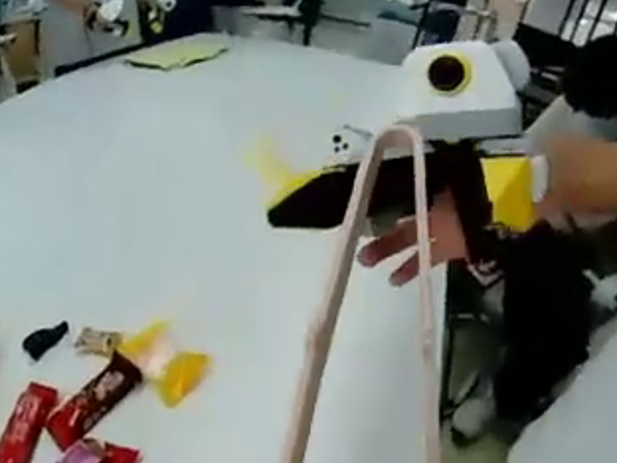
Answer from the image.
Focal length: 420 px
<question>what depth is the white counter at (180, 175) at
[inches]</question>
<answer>It's 23.8 inches away.</answer>
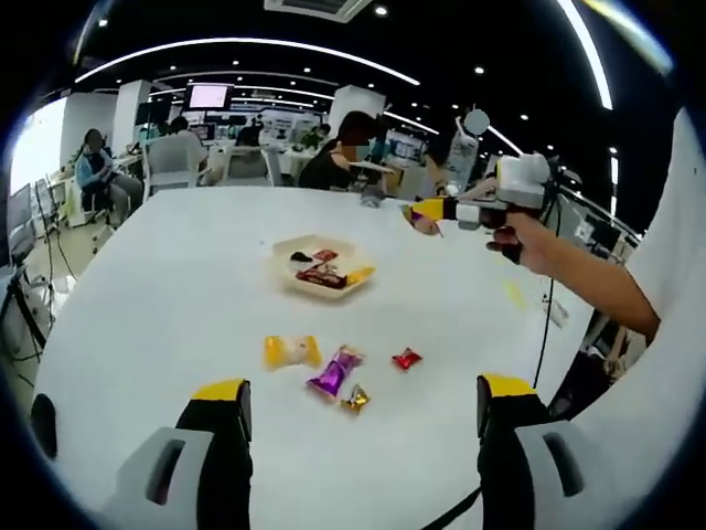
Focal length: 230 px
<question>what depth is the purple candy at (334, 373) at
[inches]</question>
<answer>It's 10.4 inches away.</answer>
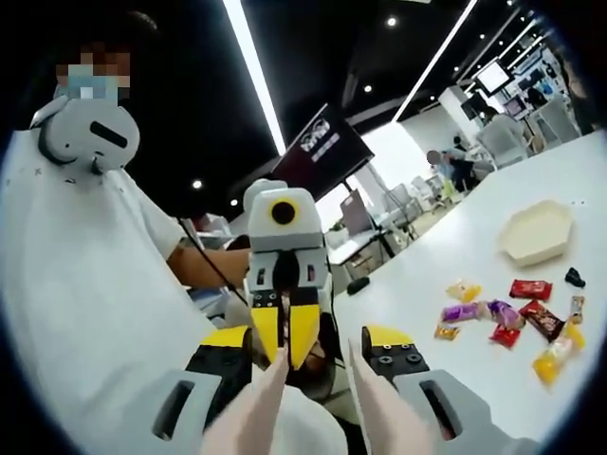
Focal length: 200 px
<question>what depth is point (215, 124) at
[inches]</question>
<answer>It's 86.3 inches away.</answer>
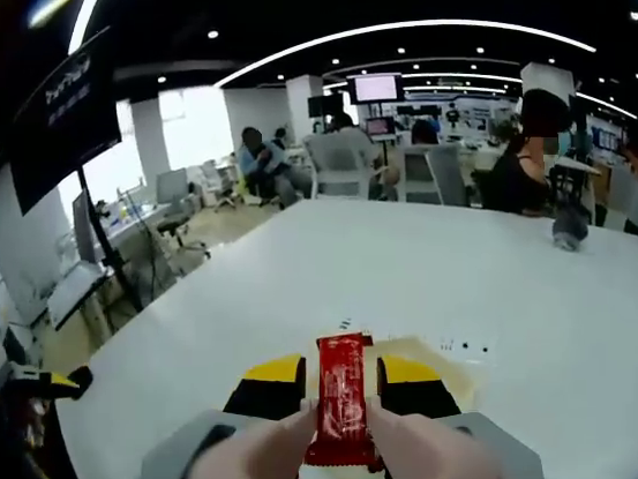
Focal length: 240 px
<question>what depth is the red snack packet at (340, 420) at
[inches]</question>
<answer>It's 3.3 inches away.</answer>
